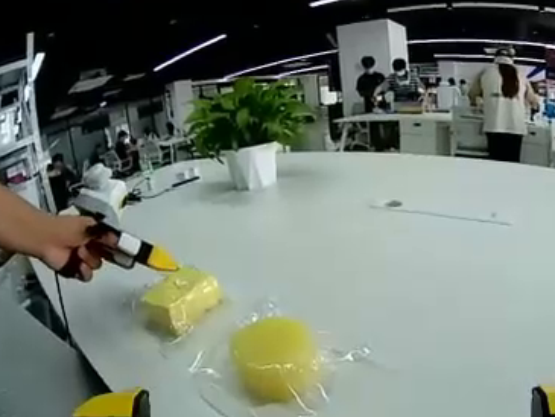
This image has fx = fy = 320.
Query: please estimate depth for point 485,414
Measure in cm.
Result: The camera is 17.2 cm from point 485,414.
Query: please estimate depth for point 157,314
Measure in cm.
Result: The camera is 36.0 cm from point 157,314.
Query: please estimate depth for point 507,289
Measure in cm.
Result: The camera is 30.8 cm from point 507,289.
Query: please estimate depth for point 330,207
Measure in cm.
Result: The camera is 68.4 cm from point 330,207.
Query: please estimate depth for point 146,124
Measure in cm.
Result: The camera is 634.8 cm from point 146,124.
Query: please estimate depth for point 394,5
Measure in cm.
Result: The camera is 437.2 cm from point 394,5.
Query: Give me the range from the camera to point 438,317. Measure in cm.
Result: It's about 29.7 cm away.
